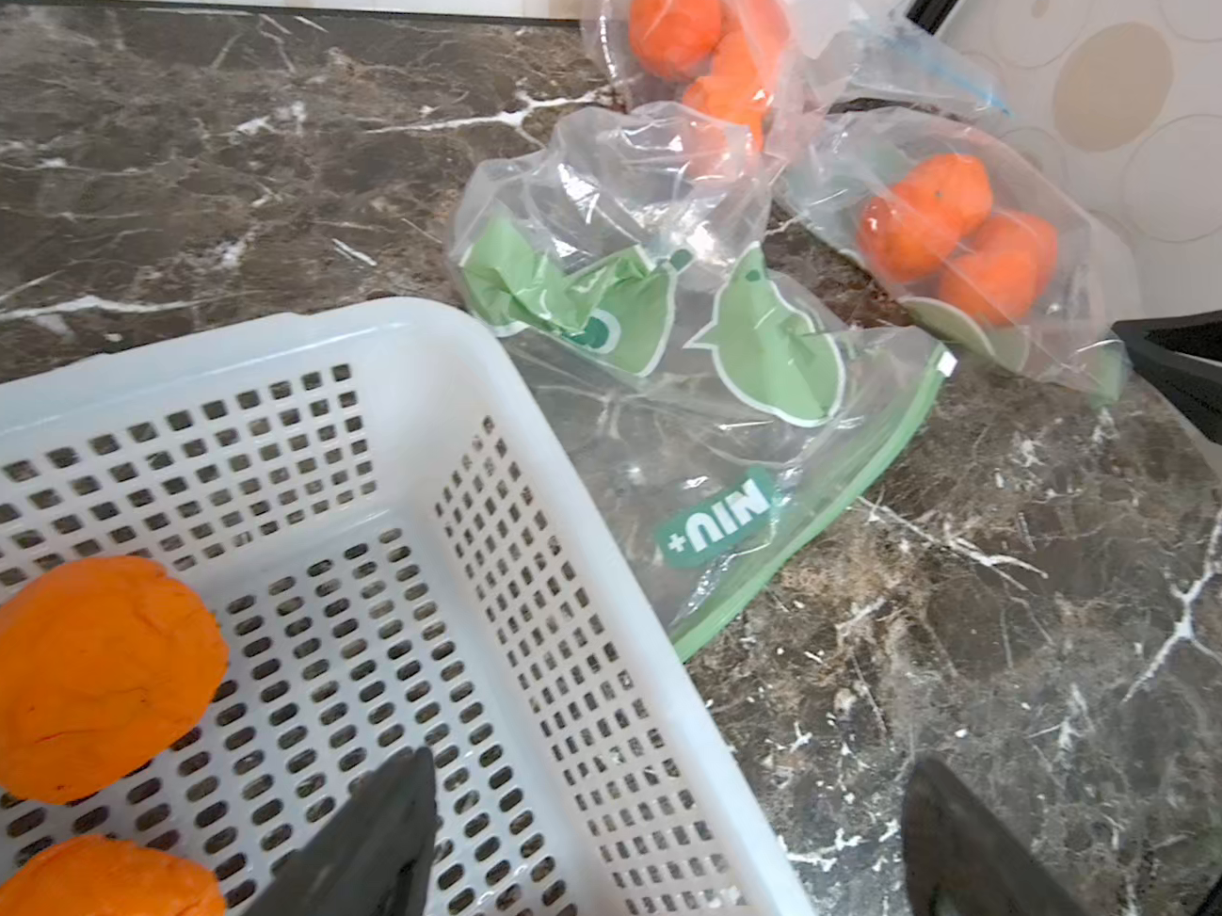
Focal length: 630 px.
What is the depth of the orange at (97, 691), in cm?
18.9
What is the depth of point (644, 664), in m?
0.215
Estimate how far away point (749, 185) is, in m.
0.397
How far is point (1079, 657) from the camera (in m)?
0.420
